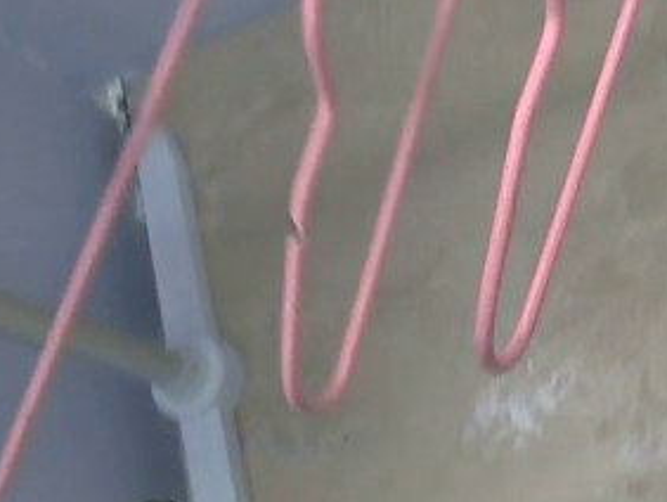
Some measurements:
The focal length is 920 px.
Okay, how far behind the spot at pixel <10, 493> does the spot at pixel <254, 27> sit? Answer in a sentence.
From the camera, the spot at pixel <254, 27> is more distant than the spot at pixel <10, 493> by 18.4 centimetres.

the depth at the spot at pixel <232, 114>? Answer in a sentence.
From the lens, the spot at pixel <232, 114> is about 71.1 centimetres away.

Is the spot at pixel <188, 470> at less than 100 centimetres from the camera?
Yes

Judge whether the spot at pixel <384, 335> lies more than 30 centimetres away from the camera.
Yes

